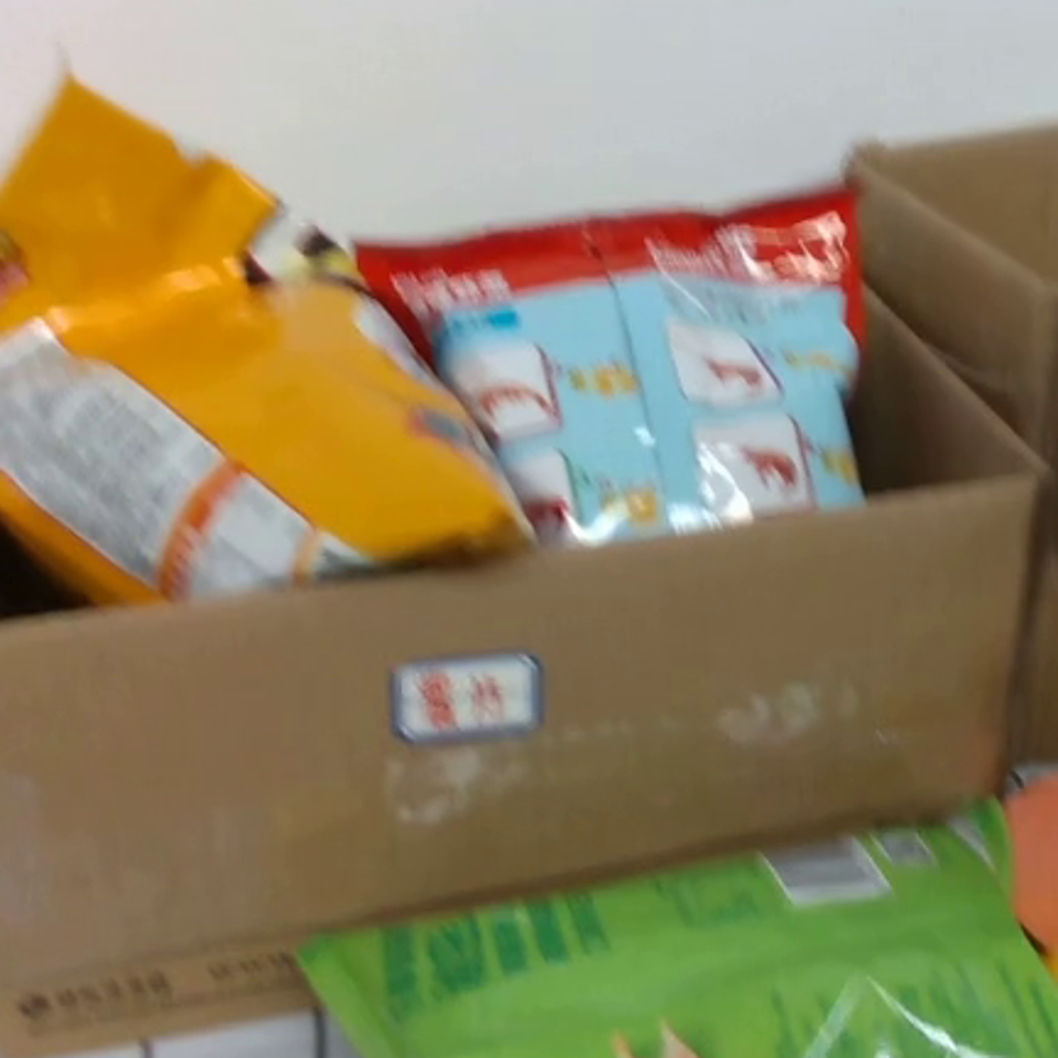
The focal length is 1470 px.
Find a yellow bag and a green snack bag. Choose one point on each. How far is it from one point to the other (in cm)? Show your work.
Yellow bag: at (184, 429), depth ≈ 37.8 cm
Green snack bag: at (843, 971), depth ≈ 36.7 cm
Gap across the image ≈ 21.4 cm
Depth gap = 37.8 − 36.7 = 1.1 cm
Total distance = √(gap across the image² + depth gap²) = √(21.4² + 1.1²) = 21.4 cm
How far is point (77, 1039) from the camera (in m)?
0.42
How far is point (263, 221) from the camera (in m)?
0.45
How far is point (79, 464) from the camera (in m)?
0.39
